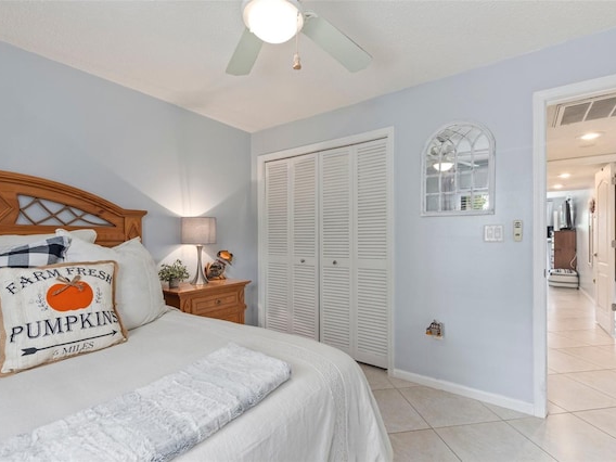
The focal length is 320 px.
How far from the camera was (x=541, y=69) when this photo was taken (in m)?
2.05

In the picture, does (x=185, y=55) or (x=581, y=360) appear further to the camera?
(x=581, y=360)

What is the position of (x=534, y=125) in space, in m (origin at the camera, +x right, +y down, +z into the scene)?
(1.47, -0.69, 2.07)

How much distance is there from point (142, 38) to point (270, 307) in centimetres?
264

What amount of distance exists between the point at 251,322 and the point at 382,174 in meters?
2.19

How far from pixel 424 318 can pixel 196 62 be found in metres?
2.51

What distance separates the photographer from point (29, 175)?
2.07m

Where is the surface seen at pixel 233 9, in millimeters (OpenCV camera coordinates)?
(-389, -1164, 1702)

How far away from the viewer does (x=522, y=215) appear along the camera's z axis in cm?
212

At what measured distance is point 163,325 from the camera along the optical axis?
1716mm

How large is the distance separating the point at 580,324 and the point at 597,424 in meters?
2.77

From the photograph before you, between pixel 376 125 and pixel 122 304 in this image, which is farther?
pixel 376 125

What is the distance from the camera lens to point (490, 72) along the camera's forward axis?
7.32ft

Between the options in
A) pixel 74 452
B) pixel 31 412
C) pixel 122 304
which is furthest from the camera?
pixel 122 304

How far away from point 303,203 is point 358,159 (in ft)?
2.40

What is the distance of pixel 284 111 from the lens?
3.08m

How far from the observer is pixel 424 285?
2.51 meters

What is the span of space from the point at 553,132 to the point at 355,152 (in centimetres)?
195

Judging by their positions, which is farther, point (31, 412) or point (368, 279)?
point (368, 279)

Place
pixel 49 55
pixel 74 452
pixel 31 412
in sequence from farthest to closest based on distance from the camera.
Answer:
pixel 49 55 → pixel 31 412 → pixel 74 452

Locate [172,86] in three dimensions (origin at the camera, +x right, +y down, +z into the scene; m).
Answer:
(-1.07, -1.15, 2.59)

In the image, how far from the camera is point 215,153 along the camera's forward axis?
3266 millimetres

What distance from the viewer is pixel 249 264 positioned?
11.8ft
